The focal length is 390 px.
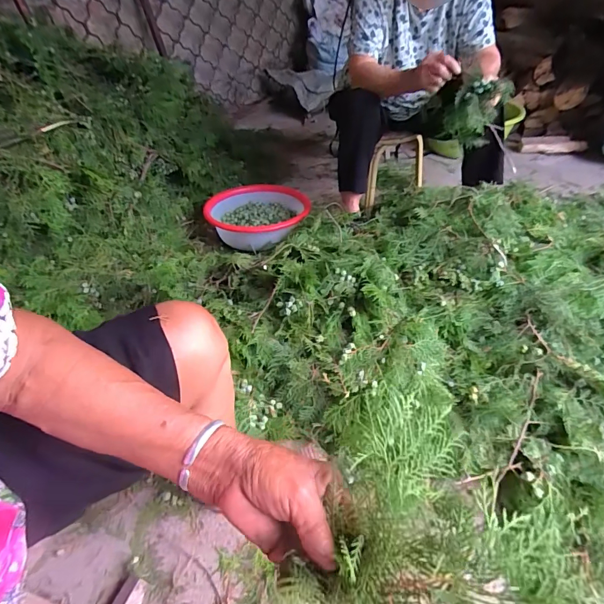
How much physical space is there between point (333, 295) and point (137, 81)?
118.0 centimetres

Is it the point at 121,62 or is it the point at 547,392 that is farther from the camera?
the point at 121,62

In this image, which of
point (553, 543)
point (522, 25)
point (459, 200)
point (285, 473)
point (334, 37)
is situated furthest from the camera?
point (334, 37)

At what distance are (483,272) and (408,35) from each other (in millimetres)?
752

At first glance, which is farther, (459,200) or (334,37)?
(334,37)

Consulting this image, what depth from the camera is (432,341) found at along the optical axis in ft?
2.639

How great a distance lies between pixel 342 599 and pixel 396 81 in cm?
113.4

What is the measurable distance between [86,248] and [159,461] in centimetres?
105.7

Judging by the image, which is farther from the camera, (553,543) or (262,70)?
(262,70)

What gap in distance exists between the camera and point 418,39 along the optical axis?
1.144 meters

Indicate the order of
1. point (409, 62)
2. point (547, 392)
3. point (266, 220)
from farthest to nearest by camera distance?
point (266, 220), point (409, 62), point (547, 392)

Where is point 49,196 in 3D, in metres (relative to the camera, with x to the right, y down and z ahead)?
(-0.695, -0.290, 1.077)

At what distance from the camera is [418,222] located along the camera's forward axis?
104.7 cm

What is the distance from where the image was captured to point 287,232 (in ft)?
4.139

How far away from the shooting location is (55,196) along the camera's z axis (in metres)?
1.090

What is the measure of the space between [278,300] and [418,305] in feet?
1.042

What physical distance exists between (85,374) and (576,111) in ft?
7.427

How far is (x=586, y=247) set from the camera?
2.862 ft

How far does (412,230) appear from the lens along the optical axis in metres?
0.948

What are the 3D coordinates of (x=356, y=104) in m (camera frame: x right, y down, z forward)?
(0.174, -0.625, 1.242)

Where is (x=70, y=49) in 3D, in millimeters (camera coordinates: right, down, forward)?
(-835, -912, 1414)

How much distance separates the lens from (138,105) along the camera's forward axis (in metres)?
1.402

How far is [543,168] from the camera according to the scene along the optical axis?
1.785m
